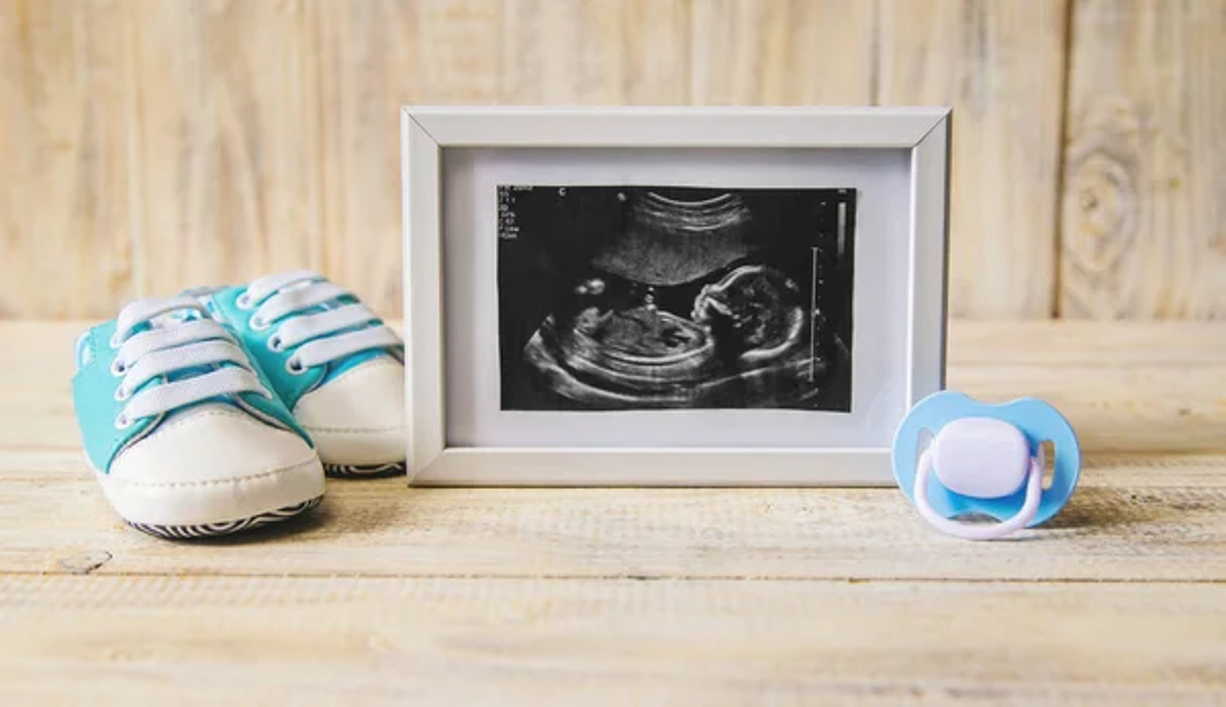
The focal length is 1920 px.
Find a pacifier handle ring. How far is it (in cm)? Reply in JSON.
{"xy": [979, 530], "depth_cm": 45.6}
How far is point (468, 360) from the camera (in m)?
0.508
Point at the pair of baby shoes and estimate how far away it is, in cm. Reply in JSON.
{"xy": [238, 403], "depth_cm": 47.6}
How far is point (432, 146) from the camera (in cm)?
50.0
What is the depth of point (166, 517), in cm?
45.3
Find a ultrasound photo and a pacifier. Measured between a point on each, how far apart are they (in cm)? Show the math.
Ultrasound photo: at (675, 299), depth ≈ 50.1 cm
Pacifier: at (985, 462), depth ≈ 45.7 cm
Difference in the image plane ≈ 8.3 cm
Depth difference = 50.1 - 45.7 = 4.4 cm
Total distance = sqrt(difference in the image plane^2 + depth difference^2) = sqrt(8.3^2 + 4.4^2) = 9.4 cm
